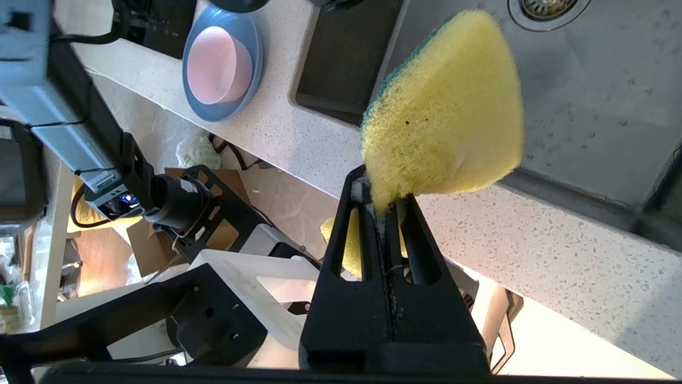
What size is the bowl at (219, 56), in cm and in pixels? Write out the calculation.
Real span ≈ 12.2 cm
Edge pixels: (219, 27), (219, 103)
Span in the image = 103 - 27 = 76 px
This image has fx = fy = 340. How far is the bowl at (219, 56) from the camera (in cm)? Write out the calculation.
Distance = focal length · real span / span in the image = 340 · 12.2 / 76 = 54.6 cm
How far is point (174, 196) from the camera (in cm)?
58.6
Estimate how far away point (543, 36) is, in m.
0.52
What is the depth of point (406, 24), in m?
0.64
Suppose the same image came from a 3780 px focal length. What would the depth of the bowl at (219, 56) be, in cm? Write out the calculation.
Distance = focal length · real span / span in the image = 3780 · 12.2 / 76 = 606.8 cm
